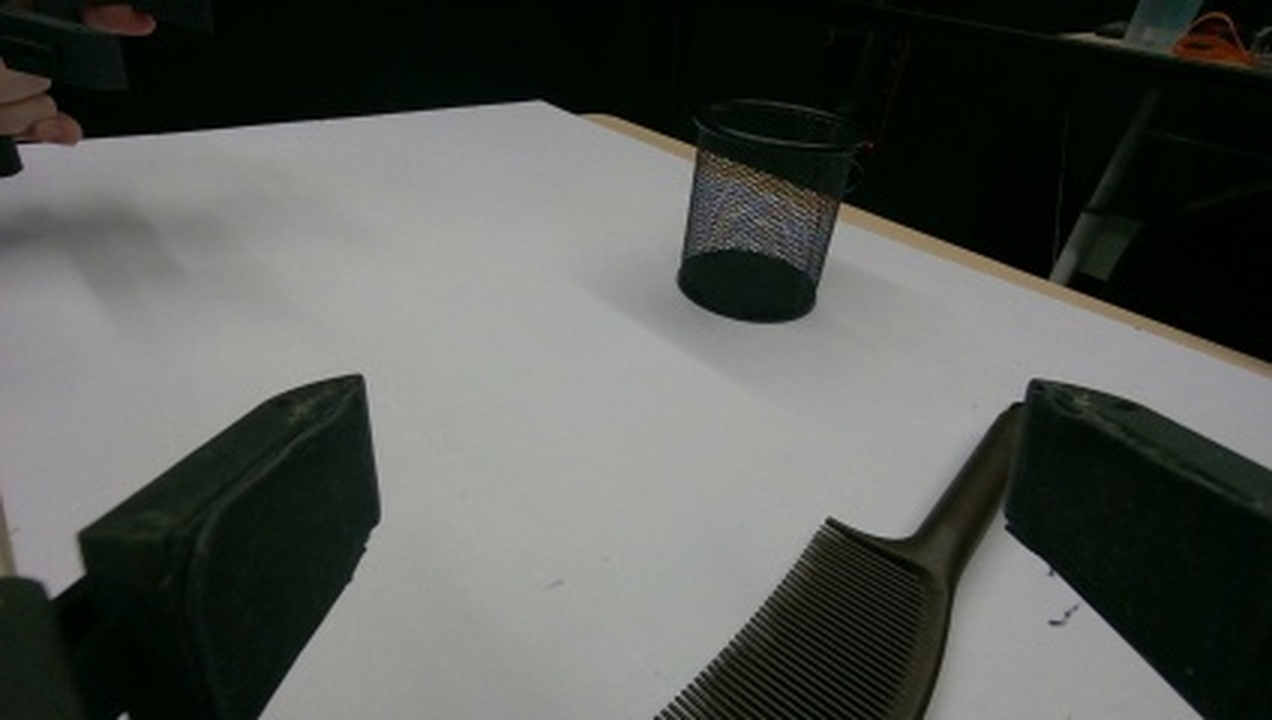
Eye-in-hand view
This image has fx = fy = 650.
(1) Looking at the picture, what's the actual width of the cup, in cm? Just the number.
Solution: 7.8
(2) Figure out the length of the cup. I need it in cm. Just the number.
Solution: 12.5
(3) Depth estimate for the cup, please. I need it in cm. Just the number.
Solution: 32.6
